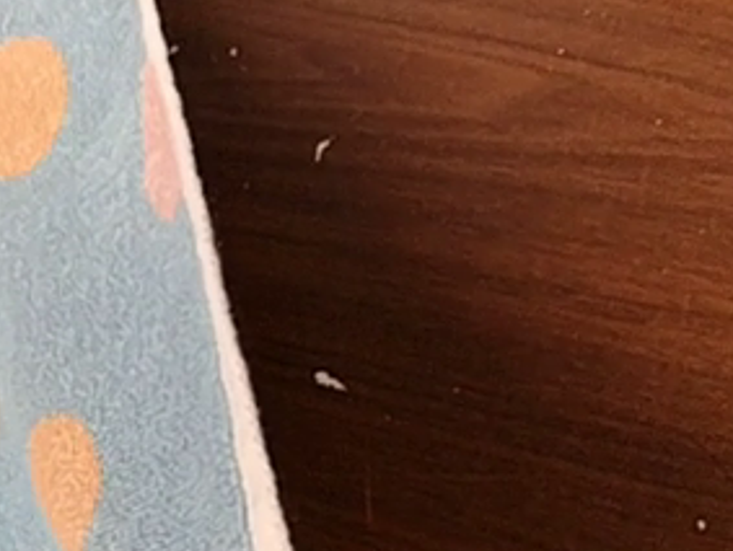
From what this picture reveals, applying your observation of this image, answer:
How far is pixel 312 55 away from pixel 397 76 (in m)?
0.03

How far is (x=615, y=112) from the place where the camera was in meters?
0.24

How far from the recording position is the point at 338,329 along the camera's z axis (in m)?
0.23

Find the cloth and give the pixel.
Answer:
(29, 404)

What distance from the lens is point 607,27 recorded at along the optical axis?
0.25m

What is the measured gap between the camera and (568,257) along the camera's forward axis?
8.94 inches

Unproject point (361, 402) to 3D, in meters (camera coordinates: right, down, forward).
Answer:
(-0.001, 0.032, 0.224)

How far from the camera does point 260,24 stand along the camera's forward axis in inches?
10.76

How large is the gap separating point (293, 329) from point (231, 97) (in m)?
0.08

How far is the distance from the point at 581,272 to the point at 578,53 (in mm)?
69

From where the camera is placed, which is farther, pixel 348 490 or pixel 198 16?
pixel 198 16

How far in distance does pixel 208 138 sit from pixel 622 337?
0.13 meters

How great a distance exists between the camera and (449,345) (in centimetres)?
22.5

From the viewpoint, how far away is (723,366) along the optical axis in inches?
8.23

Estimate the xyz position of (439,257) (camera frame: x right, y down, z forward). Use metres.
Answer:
(0.019, -0.005, 0.234)

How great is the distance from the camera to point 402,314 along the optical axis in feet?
0.75

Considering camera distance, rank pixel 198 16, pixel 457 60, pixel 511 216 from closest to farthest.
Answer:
pixel 511 216, pixel 457 60, pixel 198 16
